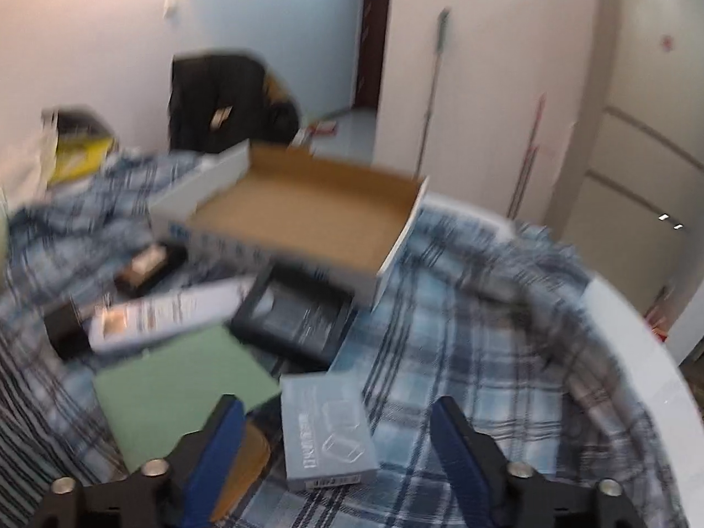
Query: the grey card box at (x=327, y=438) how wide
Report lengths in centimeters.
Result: It measures about 4 cm.
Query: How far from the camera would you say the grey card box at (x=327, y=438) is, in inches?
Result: The depth is 7 in.
